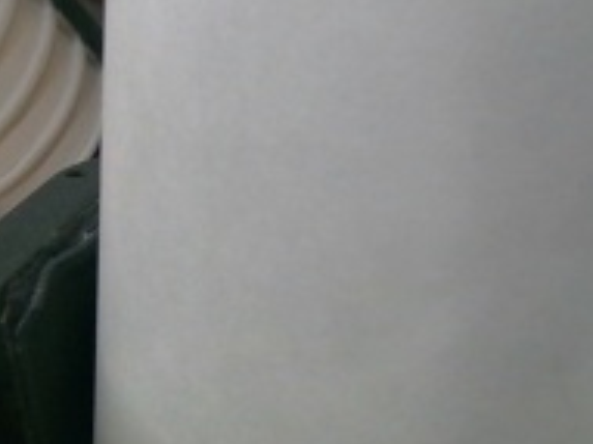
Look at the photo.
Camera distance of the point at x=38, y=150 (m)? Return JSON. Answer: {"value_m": 0.198}
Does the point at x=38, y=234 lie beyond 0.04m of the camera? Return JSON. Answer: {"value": true}
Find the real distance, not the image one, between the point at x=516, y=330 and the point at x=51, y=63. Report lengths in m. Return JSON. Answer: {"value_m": 0.179}
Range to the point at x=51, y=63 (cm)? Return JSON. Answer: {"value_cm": 19.7}
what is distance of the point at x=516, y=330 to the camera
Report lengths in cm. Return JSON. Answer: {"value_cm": 4.7}
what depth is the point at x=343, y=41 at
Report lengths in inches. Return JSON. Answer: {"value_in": 1.7}
